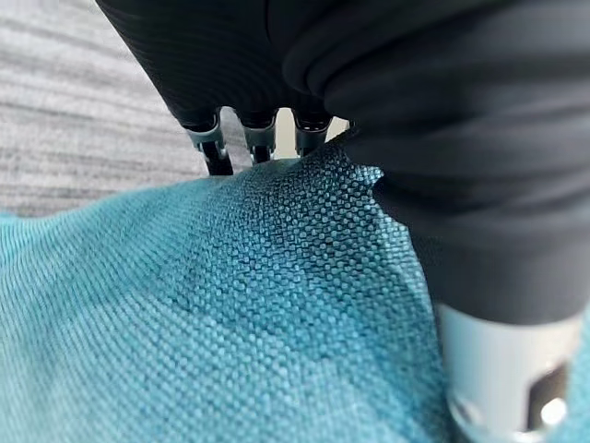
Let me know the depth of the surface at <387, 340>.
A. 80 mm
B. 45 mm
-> A
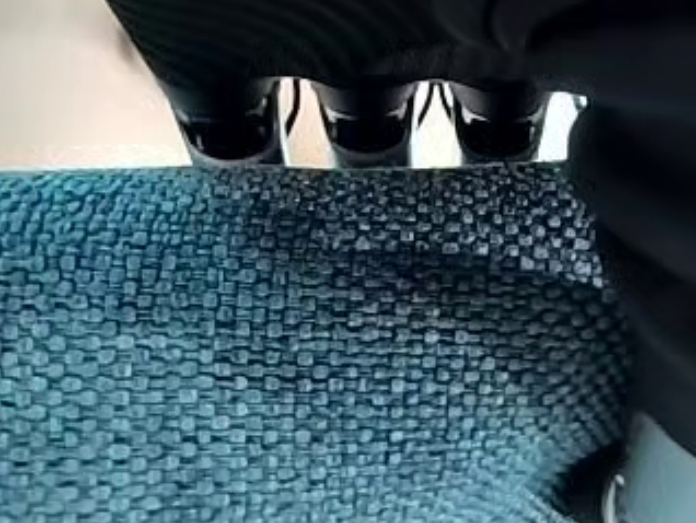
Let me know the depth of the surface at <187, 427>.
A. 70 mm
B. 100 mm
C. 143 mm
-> B
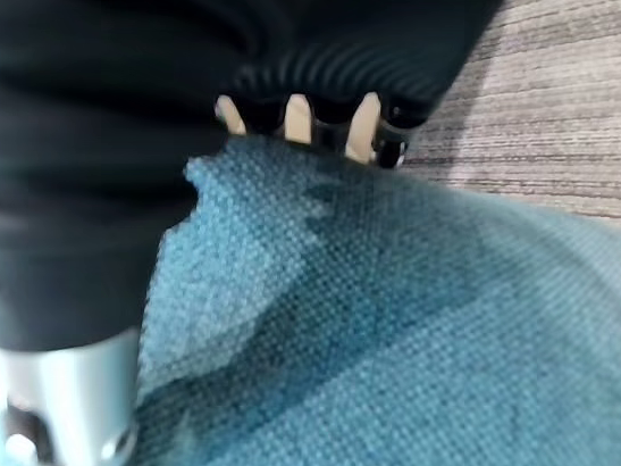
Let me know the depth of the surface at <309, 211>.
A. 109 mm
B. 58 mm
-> A
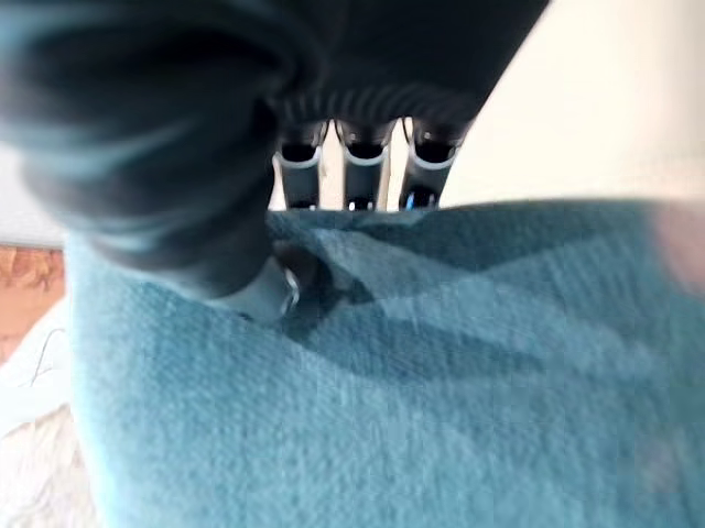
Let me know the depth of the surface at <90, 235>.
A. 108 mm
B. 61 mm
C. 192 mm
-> B
